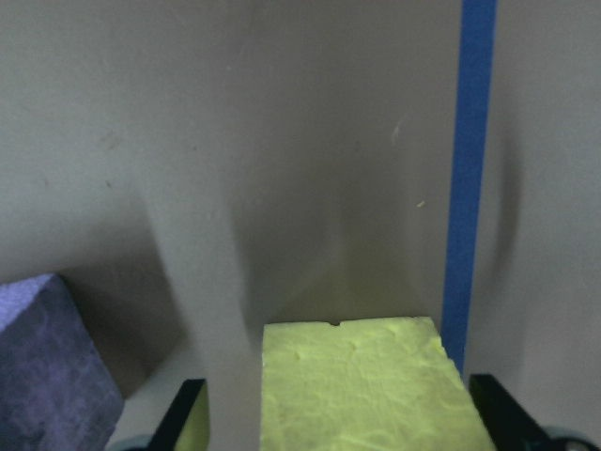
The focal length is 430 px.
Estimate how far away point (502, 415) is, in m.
0.120
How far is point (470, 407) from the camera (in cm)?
12.6
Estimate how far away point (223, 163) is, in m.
0.144
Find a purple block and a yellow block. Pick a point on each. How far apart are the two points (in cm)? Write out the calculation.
Purple block: pixel (61, 401), depth ≈ 13.6 cm
Yellow block: pixel (363, 384), depth ≈ 13.4 cm
Offset across the image ≈ 9.5 cm
Depth offset = 13.6 − 13.4 = 0.2 cm
Distance = √(offset across the image² + depth offset²) = √(9.5² + 0.2²) = 9.5 cm
